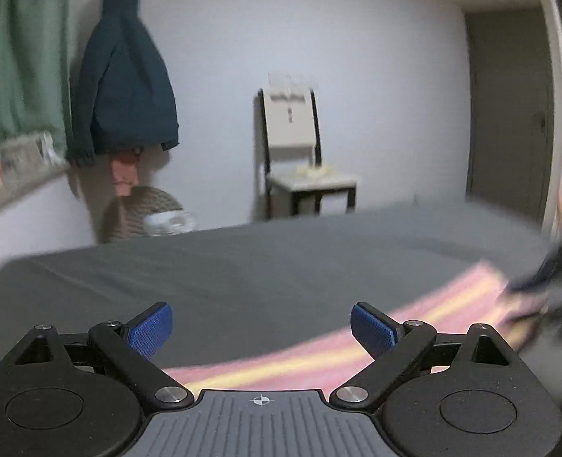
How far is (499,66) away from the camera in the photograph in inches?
81.76

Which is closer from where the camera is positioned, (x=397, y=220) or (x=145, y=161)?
(x=397, y=220)

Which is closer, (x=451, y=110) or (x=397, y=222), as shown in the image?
(x=397, y=222)

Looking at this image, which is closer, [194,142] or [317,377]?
[317,377]

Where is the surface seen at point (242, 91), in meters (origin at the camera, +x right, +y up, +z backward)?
(-0.216, 0.795, -1.661)

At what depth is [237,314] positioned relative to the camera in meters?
0.430

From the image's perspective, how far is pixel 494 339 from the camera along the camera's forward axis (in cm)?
7.8

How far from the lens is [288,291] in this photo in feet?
1.609

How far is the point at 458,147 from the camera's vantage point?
8.379ft

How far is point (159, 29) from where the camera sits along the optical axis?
1351 mm

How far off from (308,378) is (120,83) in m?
1.283

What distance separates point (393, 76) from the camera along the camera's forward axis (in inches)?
79.54

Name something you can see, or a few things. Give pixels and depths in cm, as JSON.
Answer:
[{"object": "door", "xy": [509, 110], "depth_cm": 213.2}, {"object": "dark blue jacket", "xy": [126, 73], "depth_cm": 106.7}, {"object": "chair", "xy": [303, 160], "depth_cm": 186.5}, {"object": "woven basket", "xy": [149, 209], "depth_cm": 159.9}]

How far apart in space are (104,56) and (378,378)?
1.391 meters

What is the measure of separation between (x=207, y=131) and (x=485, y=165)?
262.9cm

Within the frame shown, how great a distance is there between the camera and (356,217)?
2.682 feet

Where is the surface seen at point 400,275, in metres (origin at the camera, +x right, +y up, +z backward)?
(0.215, -0.084, -0.525)

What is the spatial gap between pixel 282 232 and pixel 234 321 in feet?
1.101
